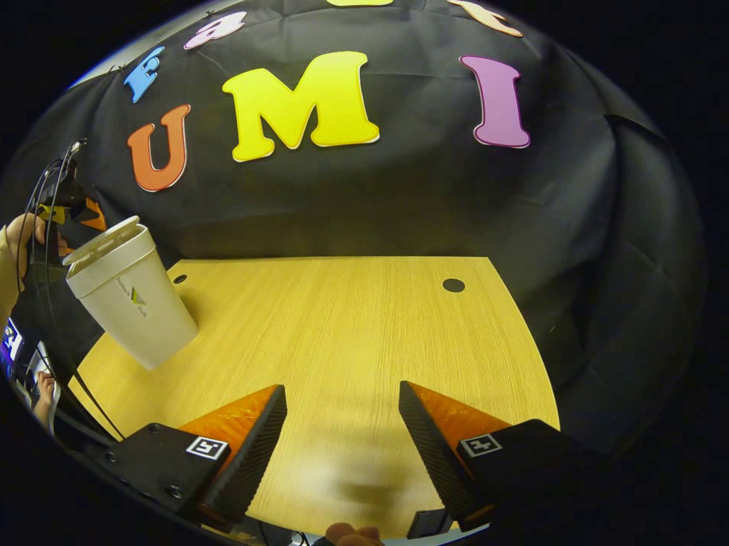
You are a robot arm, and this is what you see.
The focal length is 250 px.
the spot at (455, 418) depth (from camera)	9.5 centimeters
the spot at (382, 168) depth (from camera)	50.3 centimeters
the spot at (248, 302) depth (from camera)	54.3 centimeters
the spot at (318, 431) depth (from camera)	27.8 centimeters
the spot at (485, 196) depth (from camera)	51.8 centimeters
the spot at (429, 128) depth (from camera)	42.8 centimeters
